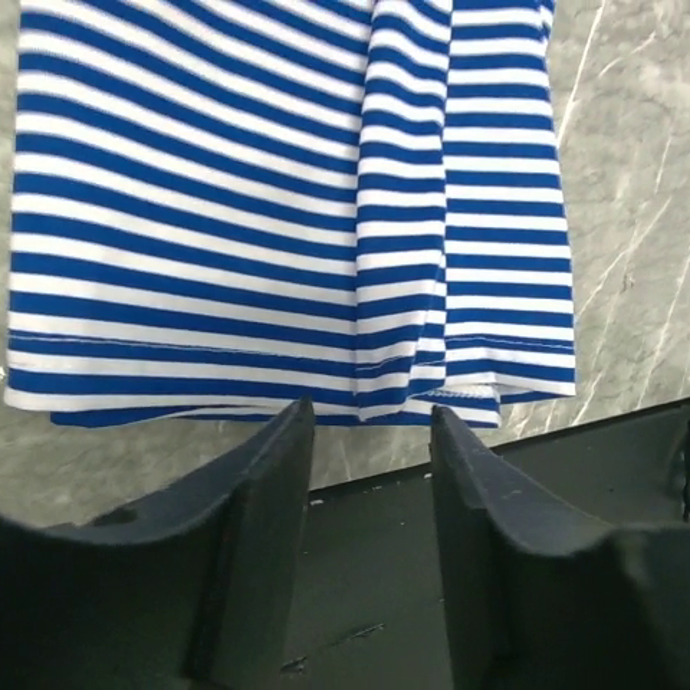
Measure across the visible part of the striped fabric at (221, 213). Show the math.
True size ≈ 16.3 cm
Edges: (13, 213), (562, 213)
Size in the image = 562 − 13 = 549 px
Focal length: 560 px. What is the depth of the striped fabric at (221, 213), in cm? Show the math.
Distance = focal length × true size / size in the image = 560 × 16.3 / 549 = 16.6 cm
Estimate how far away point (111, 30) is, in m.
0.142
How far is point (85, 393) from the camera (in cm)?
14.5
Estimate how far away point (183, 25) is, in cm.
15.5
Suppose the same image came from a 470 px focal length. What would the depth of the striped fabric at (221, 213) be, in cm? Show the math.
Distance = focal length × true size / size in the image = 470 × 16.3 / 549 = 14.0 cm
